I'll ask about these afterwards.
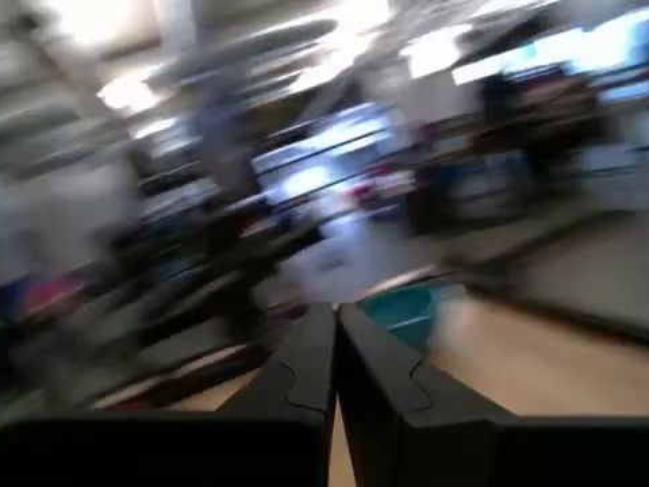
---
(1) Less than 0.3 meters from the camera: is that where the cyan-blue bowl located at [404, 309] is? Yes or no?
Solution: no
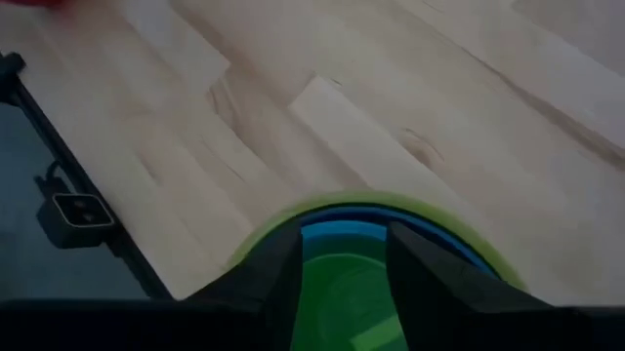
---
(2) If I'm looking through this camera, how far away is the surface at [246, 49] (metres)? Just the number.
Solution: 0.31
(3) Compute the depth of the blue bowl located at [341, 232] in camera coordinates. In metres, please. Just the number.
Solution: 0.18
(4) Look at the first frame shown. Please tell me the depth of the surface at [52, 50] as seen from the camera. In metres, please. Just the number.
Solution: 3.13
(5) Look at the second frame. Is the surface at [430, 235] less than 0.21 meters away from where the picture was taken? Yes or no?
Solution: yes
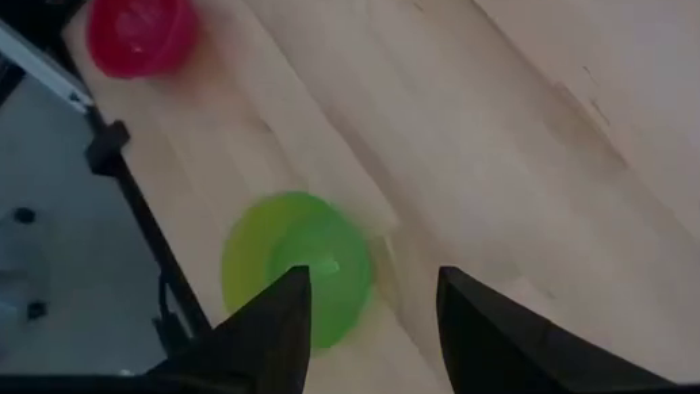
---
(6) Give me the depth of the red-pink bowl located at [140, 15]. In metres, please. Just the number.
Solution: 0.41
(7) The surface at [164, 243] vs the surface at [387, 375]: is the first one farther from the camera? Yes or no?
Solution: yes
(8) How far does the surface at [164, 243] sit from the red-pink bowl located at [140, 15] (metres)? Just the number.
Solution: 0.21
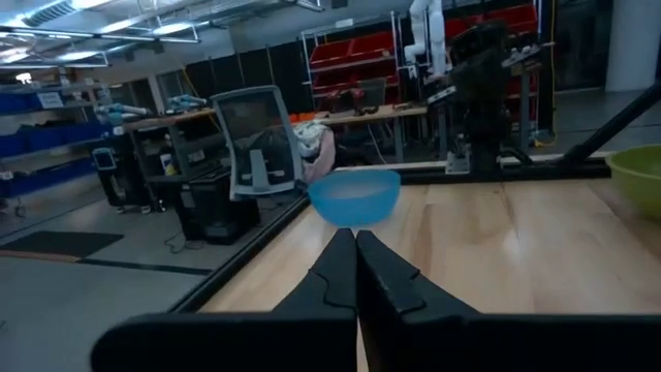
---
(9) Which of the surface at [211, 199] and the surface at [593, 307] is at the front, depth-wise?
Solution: surface at [593, 307]
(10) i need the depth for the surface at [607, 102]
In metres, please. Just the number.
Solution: 4.34
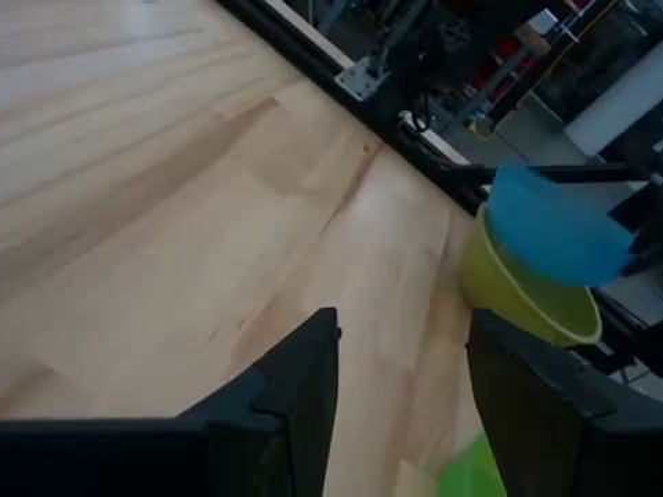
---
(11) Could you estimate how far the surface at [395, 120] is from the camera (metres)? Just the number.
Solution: 0.65
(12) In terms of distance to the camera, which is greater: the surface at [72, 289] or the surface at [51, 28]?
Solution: surface at [51, 28]
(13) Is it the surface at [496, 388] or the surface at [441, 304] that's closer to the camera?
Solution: surface at [496, 388]
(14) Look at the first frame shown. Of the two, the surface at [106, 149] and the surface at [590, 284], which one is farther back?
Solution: surface at [106, 149]
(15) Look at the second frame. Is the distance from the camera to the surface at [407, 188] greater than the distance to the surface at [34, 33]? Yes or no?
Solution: no
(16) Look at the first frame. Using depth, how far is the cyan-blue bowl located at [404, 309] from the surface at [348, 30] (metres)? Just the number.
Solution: 3.52
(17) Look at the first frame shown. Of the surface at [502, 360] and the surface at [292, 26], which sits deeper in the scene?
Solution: surface at [292, 26]
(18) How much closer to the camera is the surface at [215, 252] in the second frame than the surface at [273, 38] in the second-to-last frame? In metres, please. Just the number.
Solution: 4.71
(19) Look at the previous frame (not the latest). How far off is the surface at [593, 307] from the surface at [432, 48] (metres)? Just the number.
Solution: 2.40
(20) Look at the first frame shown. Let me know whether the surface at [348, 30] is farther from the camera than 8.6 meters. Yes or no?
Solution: no
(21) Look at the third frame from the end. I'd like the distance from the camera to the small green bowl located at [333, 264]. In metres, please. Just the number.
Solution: 0.34
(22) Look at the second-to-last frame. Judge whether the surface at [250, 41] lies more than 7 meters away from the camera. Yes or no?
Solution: no
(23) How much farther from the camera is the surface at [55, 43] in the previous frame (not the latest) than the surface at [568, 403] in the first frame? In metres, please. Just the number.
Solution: 4.49
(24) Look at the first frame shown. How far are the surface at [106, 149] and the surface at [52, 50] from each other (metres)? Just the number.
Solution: 0.80
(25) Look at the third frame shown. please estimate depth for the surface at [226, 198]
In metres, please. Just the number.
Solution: 0.38
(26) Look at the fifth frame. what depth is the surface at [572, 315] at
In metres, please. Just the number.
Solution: 0.49
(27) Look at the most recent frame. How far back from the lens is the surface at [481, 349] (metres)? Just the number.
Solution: 0.09
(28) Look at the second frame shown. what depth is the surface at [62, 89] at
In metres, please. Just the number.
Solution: 0.36
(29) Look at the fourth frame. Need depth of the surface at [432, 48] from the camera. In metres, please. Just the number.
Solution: 2.40
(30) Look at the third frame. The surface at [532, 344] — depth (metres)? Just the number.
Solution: 0.07
